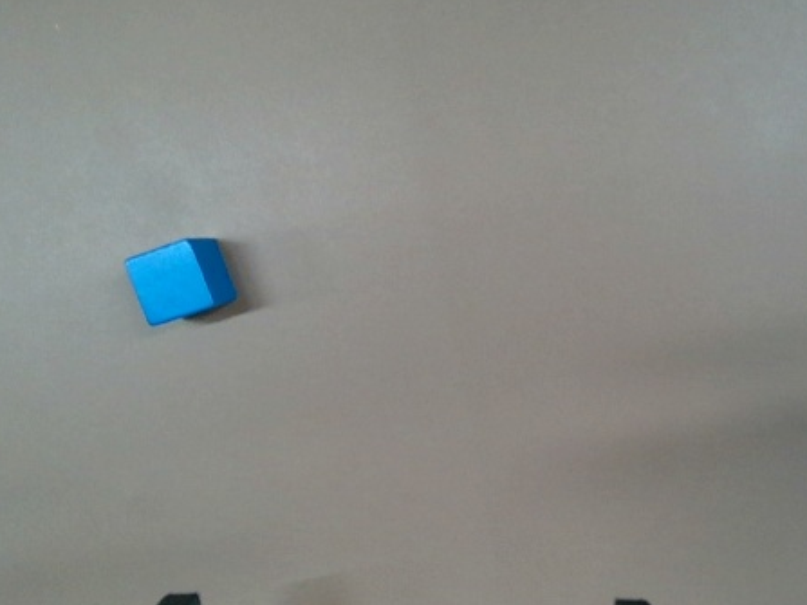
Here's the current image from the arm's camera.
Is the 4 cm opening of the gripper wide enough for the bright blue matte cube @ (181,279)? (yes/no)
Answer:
No
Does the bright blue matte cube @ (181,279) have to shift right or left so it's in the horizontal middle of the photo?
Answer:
right
